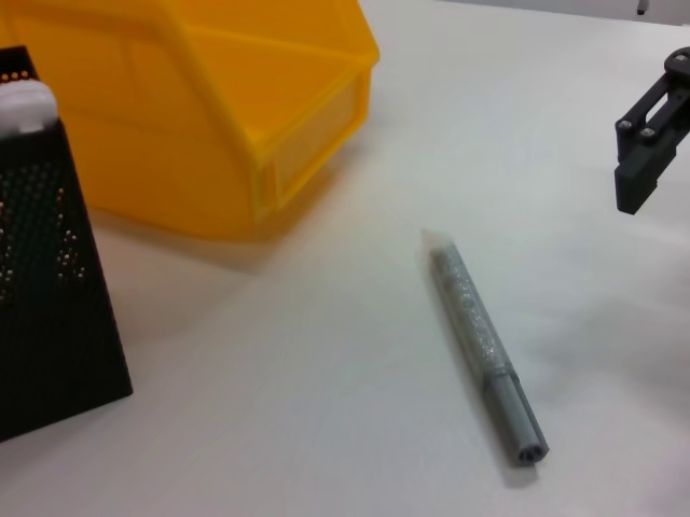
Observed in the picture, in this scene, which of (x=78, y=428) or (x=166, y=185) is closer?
(x=78, y=428)

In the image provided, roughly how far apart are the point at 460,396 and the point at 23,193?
6.47 inches

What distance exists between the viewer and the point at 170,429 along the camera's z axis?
0.771 ft

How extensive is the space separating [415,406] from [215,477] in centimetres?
7.6

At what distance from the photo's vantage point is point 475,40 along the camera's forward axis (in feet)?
1.893

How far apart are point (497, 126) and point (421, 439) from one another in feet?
0.879

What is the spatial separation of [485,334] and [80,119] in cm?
20.4

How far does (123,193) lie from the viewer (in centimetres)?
32.5

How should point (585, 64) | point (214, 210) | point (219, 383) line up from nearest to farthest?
point (219, 383) < point (214, 210) < point (585, 64)

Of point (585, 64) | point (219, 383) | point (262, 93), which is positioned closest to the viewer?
point (219, 383)

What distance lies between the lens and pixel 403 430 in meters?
0.236

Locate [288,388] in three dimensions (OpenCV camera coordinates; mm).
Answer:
(-19, 48, 251)

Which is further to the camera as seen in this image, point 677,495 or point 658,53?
point 658,53

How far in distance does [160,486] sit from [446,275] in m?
0.147

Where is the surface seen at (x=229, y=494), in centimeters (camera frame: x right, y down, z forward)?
(-3.5, 7.6, 21.4)

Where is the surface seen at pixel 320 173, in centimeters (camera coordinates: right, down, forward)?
(-1.0, -5.1, 38.4)

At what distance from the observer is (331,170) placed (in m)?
0.387

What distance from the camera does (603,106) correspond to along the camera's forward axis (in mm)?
467

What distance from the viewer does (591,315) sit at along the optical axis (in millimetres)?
288

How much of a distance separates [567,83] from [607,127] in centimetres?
7.6

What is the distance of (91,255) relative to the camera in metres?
0.204

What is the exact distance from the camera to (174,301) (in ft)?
0.953

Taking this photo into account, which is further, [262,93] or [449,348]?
[262,93]
